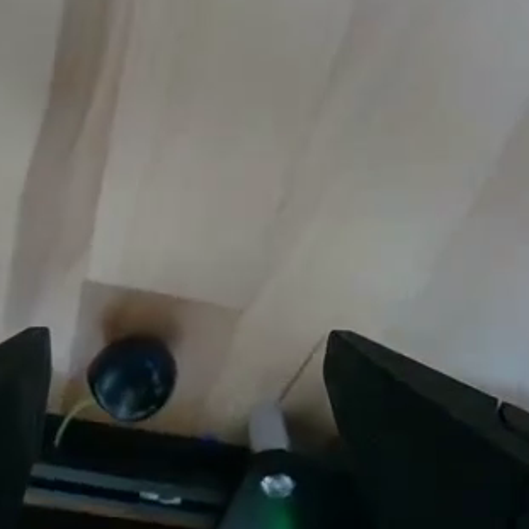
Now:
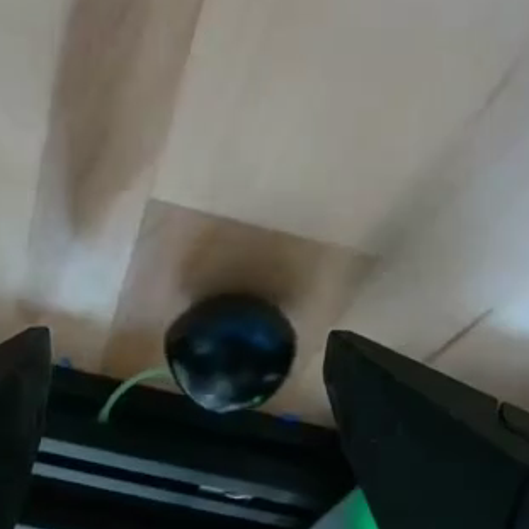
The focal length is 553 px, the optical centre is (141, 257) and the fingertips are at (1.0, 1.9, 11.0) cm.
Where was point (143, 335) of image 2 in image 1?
[76, 378]
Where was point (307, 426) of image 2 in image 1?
[218, 443]
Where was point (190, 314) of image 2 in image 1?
[106, 352]
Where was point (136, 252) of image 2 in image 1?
[78, 316]
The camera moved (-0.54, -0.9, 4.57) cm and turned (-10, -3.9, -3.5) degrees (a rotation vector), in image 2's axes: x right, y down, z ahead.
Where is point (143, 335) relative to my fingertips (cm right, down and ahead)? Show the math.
Match in image 1: (76, 378)
Lens distortion: small
Corrected for the turn = (76, 378) rotated by (10, 3.9, 3.5) degrees = (111, 276)
Parallax in y = 276 - 335 = -59 px
Pixels from centre = 276 - 257 = 19 px
Depth = (focal length · move down - pixels from centre · move ahead) / parallax = (553 · (-0.9) - 19 · 4.57) / (-59) = (-497.7 - 86.83) / (-59) = -584.53 / (-59) = 9.9 cm
Right of the camera = (x - centre x) · depth / focal length = (143 - 141) · 9.9 / 553 = 0.0 cm
Down from the camera = (y - centre y) · depth / focal length = (335 - 257) · 9.9 / 553 = 1.4 cm
From the fingertips = (right, down, depth) - fingertips = (0.0, 1.4, 9.9) - (1.0, 1.9, 11.0) = (-1.0, -0.5, -1.1) cm
Would the fingertips close on that exact spot? yes
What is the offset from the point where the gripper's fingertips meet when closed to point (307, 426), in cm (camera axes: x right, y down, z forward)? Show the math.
Match in image 1: (218, 443)
Lens distortion: small
Corrected for the turn = (218, 443) rotated by (10, 3.9, 3.5) degrees = (244, 347)
Parallax in y = 347 - 426 = -79 px
Pixels from centre = 347 - 257 = 90 px
Depth = (focal length · move down - pixels from centre · move ahead) / parallax = (553 · (-0.9) - 90 · 4.57) / (-79) = (-497.7 - 411.3) / (-79) = -909 / (-79) = 11.5 cm
Right of the camera = (x - centre x) · depth / focal length = (307 - 141) · 11.5 / 553 = 3.5 cm
Down from the camera = (y - centre y) · depth / focal length = (426 - 257) · 11.5 / 553 = 3.5 cm
From the fingertips = (right, down, depth) - fingertips = (3.5, 3.5, 11.5) - (1.0, 1.9, 11.0) = (2.5, 1.6, 0.5) cm
Would the fingertips close on that exact spot? maybe
